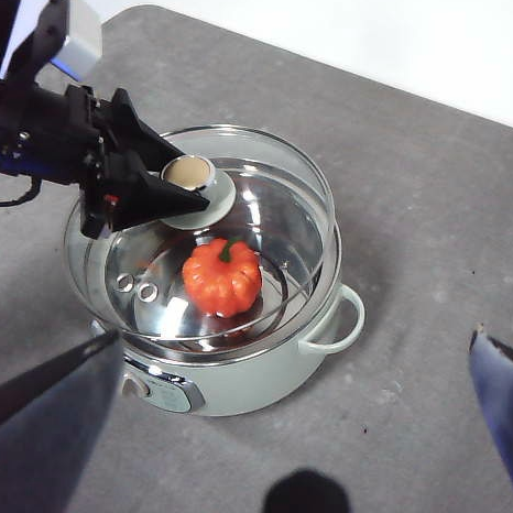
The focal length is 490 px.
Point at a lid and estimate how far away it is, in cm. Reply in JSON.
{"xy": [279, 204], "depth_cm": 52.6}
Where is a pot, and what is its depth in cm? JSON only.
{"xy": [193, 361], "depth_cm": 39.8}
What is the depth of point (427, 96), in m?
0.804
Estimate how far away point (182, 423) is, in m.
0.495
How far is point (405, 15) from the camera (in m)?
0.725
